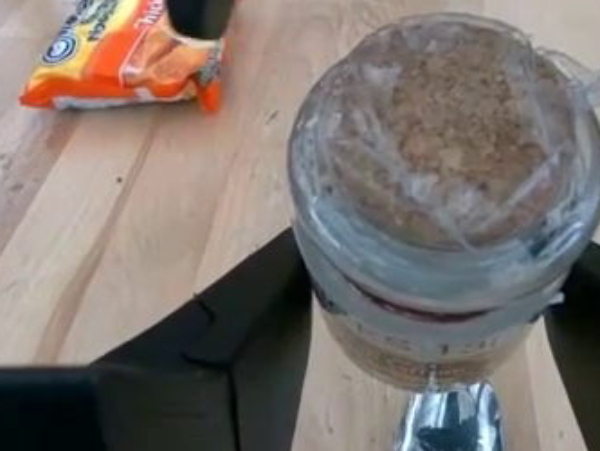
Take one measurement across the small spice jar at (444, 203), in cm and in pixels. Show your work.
Physical size ≈ 3.7 cm
Edge pixels: (308, 94), (557, 293)
Size in pixels = √((557 − 308)² + (293 − 94)²) = 319 px
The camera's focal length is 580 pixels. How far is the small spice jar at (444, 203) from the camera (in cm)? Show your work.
Depth = focal length × physical size ÷ size in pixels = 580 × 3.7 ÷ 319 = 6.7 cm
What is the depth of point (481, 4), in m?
0.415
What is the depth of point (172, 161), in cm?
30.6
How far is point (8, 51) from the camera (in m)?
0.377
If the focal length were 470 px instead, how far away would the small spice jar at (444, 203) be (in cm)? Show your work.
Depth = focal length × physical size ÷ size in pixels = 470 × 3.7 ÷ 319 = 5.5 cm
